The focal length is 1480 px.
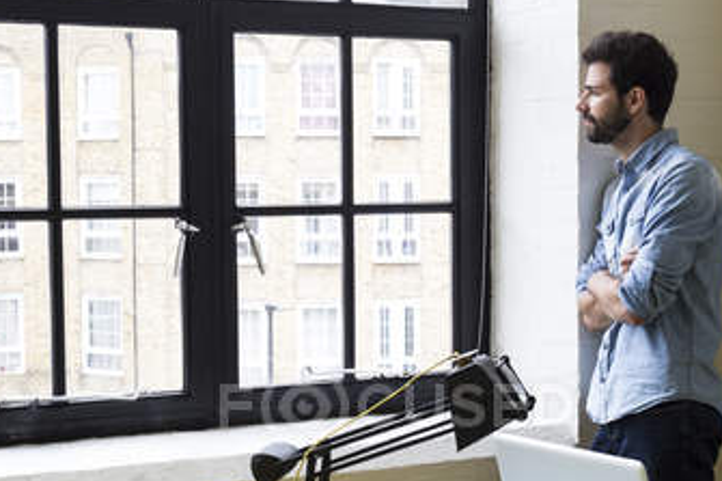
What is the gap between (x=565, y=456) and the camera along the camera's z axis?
2555mm

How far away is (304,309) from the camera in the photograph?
13.5 ft

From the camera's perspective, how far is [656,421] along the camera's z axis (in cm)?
356

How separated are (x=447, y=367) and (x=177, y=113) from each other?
1.09 metres

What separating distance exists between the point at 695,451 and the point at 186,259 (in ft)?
4.63

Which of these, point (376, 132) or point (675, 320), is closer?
point (675, 320)

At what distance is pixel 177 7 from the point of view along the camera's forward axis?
3926mm

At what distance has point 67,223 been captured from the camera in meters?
3.80

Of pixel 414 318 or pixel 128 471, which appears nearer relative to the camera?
pixel 128 471

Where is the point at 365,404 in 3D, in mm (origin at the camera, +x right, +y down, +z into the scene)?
(12, 464, 4189)

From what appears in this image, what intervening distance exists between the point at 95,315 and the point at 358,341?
0.77 metres

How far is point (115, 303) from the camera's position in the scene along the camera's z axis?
387 centimetres

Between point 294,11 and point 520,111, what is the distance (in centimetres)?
71

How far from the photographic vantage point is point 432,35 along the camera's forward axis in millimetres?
4268

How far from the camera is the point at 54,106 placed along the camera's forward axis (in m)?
3.77

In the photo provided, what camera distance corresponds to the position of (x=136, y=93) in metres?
3.90

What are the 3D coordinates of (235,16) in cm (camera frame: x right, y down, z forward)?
(-33, -60, 400)

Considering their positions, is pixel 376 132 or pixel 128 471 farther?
pixel 376 132

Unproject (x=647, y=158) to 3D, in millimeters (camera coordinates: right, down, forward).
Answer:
(718, -205, 3700)

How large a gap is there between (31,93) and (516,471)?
1728 millimetres

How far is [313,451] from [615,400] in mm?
941
